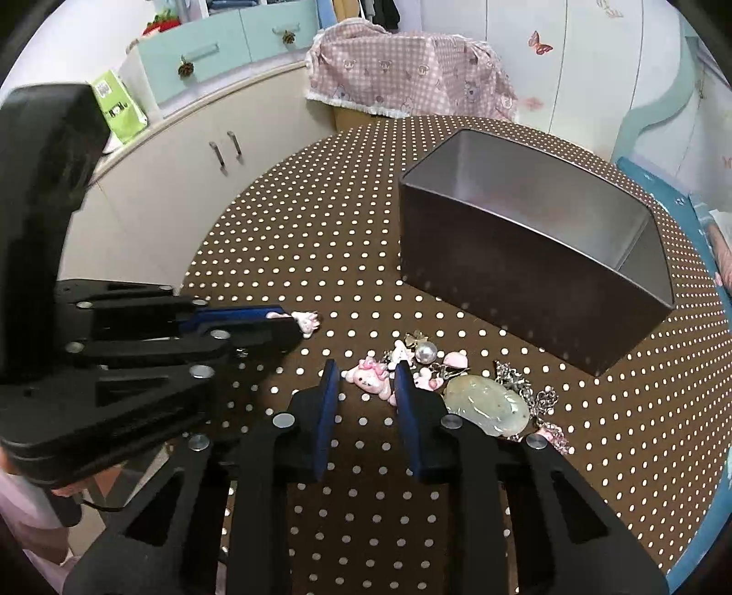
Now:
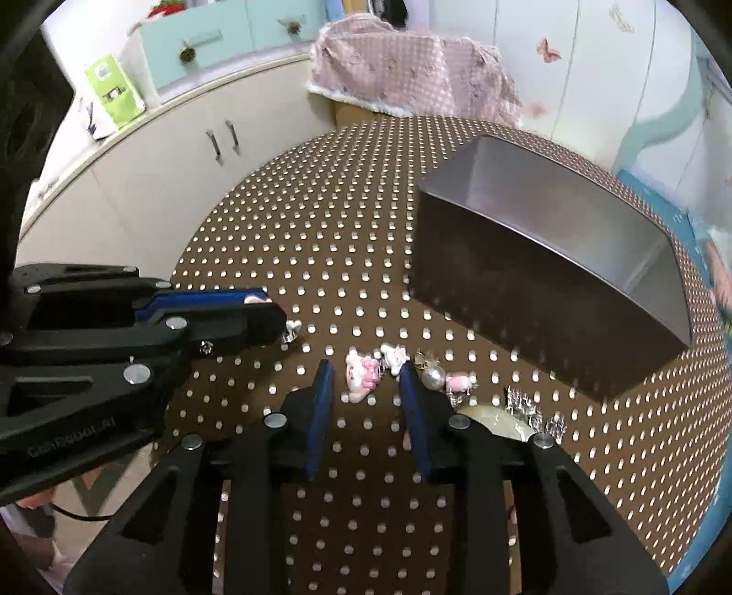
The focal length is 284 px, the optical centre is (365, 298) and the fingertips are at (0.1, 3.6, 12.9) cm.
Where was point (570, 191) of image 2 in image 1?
[553, 176]
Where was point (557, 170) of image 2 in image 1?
[539, 158]
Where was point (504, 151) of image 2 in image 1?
[486, 143]
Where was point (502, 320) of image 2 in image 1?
[490, 300]
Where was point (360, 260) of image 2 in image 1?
[357, 253]
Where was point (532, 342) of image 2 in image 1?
[520, 319]
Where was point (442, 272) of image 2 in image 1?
[431, 259]
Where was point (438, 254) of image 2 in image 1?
[425, 242]
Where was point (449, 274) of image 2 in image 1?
[437, 261]
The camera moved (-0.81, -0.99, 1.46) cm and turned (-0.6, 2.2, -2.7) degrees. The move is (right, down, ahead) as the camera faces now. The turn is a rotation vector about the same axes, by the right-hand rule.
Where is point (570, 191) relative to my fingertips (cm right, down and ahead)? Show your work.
Same point in image 1: (553, 176)
Lens distortion: too large to triangulate
Depth ≈ 11.0 cm
Right of the camera ≈ 10.5 cm
Down from the camera ≈ -5.5 cm
From the fingertips = (right, down, depth) - fingertips = (10.5, -5.5, 11.0) - (0.1, 3.6, 12.9) = (10.4, -9.1, -1.9) cm
Between the fingers? no
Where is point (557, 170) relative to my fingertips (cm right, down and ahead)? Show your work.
Same point in image 1: (539, 158)
Lens distortion: too large to triangulate
Depth ≈ 12.3 cm
Right of the camera ≈ 11.0 cm
Down from the camera ≈ -7.3 cm
From the fingertips = (right, down, depth) - fingertips = (11.0, -7.3, 12.3) - (0.1, 3.6, 12.9) = (10.9, -10.9, -0.6) cm
Between the fingers? no
